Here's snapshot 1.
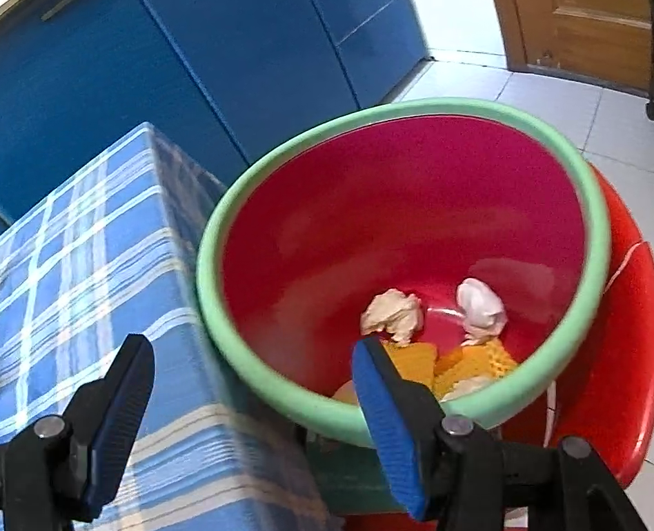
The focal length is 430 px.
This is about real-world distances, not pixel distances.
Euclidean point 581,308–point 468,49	1269 mm
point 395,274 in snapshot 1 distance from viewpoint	446 mm
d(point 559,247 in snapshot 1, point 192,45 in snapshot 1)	768 mm
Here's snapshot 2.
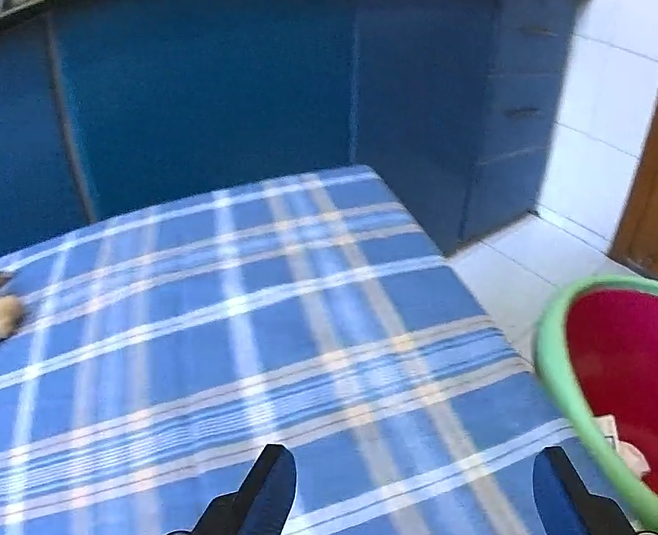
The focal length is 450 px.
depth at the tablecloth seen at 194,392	235 mm
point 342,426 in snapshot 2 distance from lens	211 mm
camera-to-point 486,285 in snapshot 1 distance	404 mm
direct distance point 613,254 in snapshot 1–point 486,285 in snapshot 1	182 mm
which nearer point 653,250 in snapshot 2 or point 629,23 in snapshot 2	point 629,23 in snapshot 2
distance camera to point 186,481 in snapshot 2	192 mm
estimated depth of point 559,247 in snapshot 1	263 mm
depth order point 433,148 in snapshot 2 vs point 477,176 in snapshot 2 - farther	point 477,176 in snapshot 2
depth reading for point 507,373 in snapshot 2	229 mm
